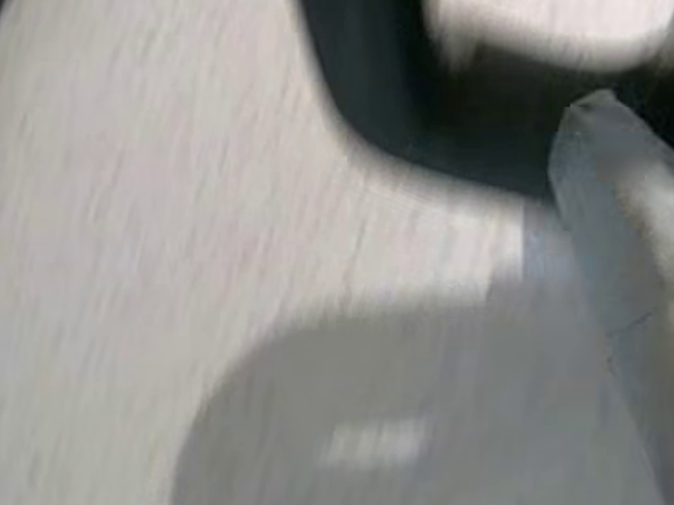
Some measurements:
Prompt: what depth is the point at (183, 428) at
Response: about 25.5 cm

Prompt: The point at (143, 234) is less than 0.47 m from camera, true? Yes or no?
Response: yes

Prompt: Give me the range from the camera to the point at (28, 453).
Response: about 25.7 cm

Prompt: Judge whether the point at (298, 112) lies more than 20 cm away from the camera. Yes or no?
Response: yes

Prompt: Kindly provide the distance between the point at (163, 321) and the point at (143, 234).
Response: about 2.7 cm

